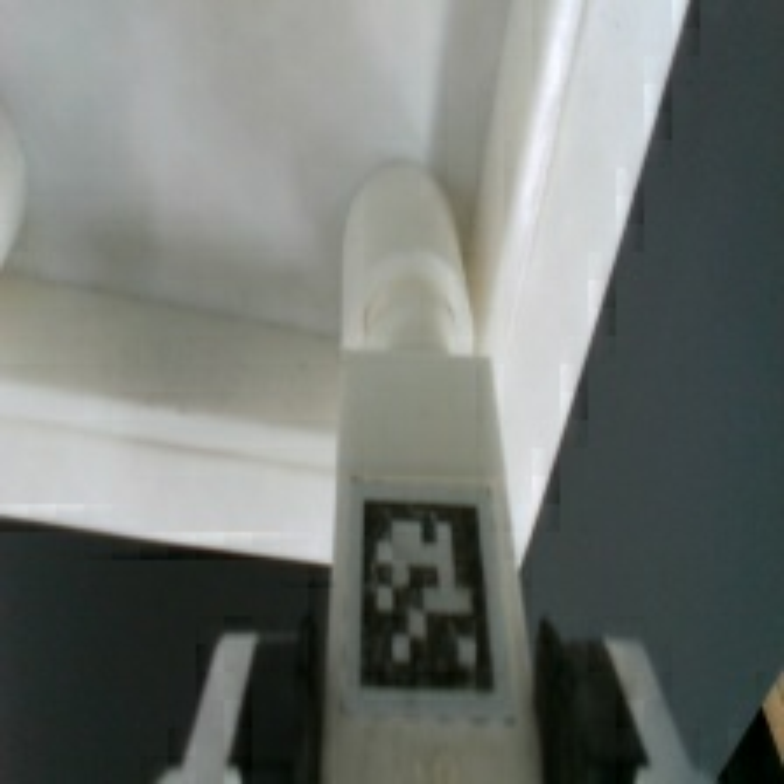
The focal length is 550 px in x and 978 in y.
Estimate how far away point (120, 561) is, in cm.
20.0
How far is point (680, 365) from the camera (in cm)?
18.3
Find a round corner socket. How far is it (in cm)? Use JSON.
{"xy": [404, 278], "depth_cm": 13.0}
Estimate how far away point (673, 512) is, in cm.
20.9
